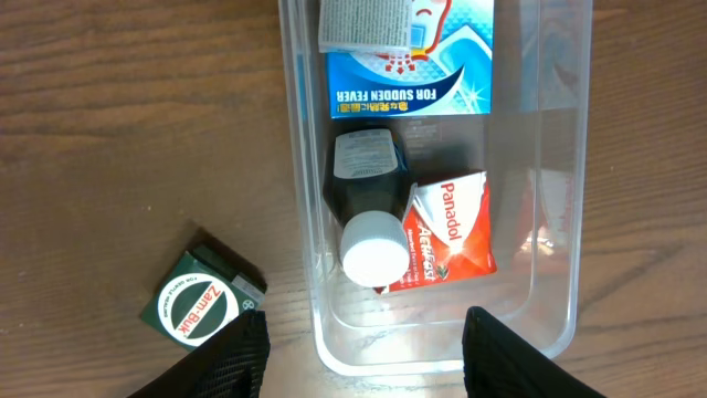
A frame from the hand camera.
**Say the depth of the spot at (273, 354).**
Approximately 11.2 inches.

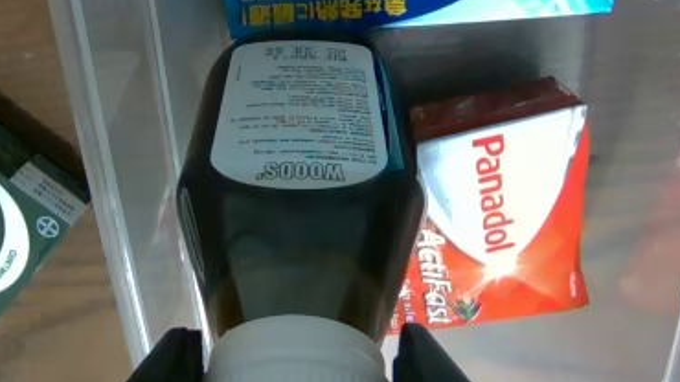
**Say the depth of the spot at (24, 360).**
Approximately 9.7 inches.

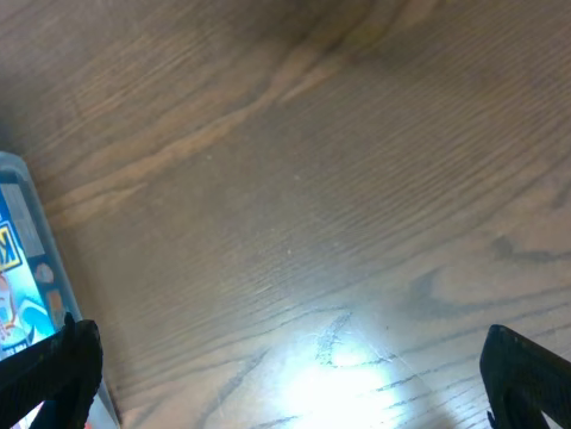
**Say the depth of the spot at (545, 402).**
Approximately 2.9 inches.

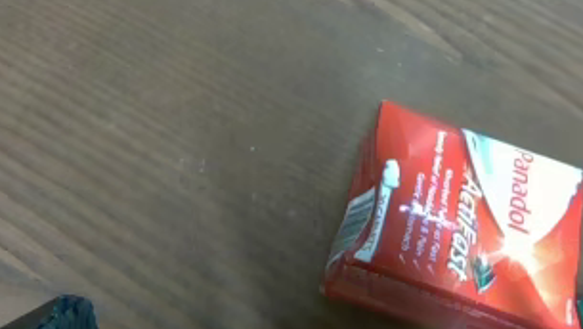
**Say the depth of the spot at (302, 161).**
Approximately 10.0 inches.

